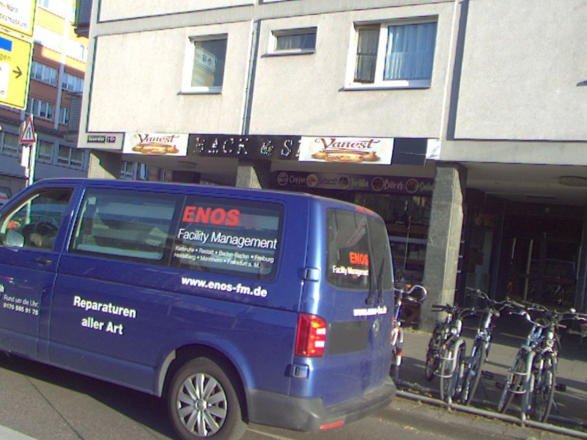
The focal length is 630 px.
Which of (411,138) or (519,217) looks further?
(519,217)

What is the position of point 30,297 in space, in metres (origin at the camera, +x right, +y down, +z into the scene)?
(-2.31, 0.66, 5.38)

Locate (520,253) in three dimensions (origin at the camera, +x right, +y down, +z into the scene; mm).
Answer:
(6856, 996, 19668)

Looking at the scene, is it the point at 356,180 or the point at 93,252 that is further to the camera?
the point at 356,180

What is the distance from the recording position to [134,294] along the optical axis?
4846mm

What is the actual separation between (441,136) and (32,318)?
8.55 metres

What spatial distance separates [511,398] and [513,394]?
3.11 ft

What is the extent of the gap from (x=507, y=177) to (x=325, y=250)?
9706 mm

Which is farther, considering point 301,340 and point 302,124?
point 302,124

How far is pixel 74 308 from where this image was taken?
16.8 ft

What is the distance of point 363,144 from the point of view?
12.6 m

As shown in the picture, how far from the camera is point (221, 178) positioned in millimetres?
20660

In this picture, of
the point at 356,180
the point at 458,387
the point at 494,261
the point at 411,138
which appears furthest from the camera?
the point at 494,261

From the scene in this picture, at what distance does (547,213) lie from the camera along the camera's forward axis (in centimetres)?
1674

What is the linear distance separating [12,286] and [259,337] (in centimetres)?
260

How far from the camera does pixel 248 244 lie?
14.8 ft

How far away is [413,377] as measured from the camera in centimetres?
786

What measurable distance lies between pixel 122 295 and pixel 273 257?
137 cm

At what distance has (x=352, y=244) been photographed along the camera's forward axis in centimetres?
474

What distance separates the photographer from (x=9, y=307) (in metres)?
5.53

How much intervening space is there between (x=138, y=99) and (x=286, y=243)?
12082 millimetres

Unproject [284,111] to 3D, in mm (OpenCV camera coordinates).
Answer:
(-202, -2202, 13479)

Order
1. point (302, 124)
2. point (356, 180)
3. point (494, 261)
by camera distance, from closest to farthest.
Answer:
point (302, 124), point (356, 180), point (494, 261)
